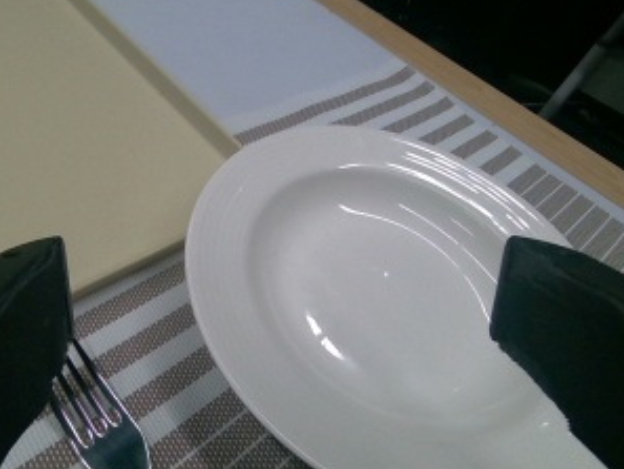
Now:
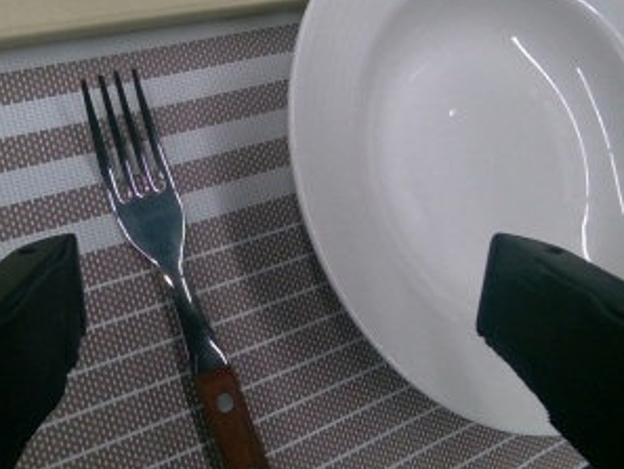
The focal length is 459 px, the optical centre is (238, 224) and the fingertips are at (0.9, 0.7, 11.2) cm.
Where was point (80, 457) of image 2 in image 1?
out of view
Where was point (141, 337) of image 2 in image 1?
out of view
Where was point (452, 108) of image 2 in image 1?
[335, 268]
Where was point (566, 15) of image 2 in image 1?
[372, 178]
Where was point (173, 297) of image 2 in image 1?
out of view
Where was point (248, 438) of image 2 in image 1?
out of view
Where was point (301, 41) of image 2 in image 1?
[188, 268]
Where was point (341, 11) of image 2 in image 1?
[211, 238]
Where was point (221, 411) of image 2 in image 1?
out of view
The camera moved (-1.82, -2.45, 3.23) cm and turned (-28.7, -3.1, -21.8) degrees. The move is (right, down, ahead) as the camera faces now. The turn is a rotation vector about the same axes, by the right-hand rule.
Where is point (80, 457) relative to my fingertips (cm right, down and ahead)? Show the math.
Same point in image 1: out of view, so can't triangulate
Depth ≈ 14.7 cm
Right of the camera = (x − centre x) × depth / focal length = (80 − 238) × 14.7 / 459 = -5.1 cm
Down from the camera = (y − centre y) × depth / focal length = (457 − 224) × 14.7 / 459 = 7.5 cm
Offset = (right, down, depth) − fingertips = (-5.1, 7.5, 14.7) − (0.9, 0.7, 11.2) = (-6.0, 6.8, 3.5) cm
Between the fingers? no
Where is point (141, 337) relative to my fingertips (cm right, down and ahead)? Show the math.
Same point in image 1: out of view, so can't triangulate
Depth ≈ 15.7 cm
Right of the camera = (x − centre x) × depth / focal length = (141 − 238) × 15.7 / 459 = -3.3 cm
Down from the camera = (y − centre y) × depth / focal length = (337 − 224) × 15.7 / 459 = 3.9 cm
Offset = (right, down, depth) − fingertips = (-3.3, 3.9, 15.7) − (0.9, 0.7, 11.2) = (-4.2, 3.2, 4.5) cm
Between the fingers? no
